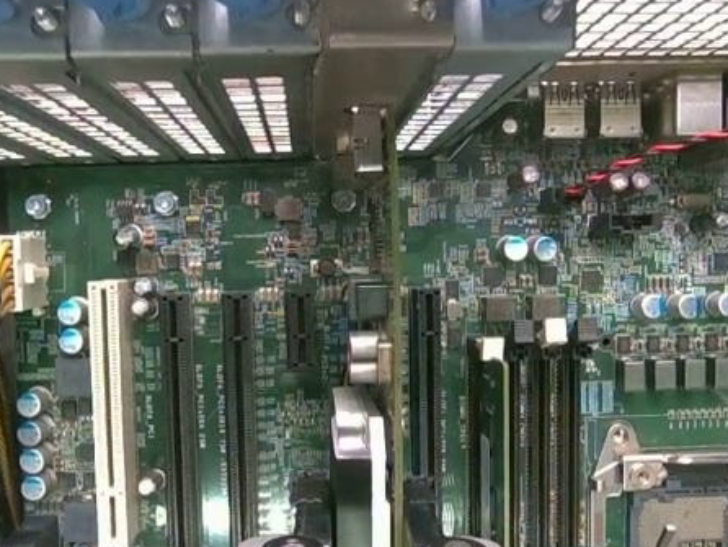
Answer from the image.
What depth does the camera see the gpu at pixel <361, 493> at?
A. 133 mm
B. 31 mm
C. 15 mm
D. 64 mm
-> A
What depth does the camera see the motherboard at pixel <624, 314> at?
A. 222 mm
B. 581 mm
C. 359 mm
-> A
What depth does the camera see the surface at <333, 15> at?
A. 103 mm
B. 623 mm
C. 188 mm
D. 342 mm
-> A
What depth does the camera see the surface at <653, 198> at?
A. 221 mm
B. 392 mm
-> A
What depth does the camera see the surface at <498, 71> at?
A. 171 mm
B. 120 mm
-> B
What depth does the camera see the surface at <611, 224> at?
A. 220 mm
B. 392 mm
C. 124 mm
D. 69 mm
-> A
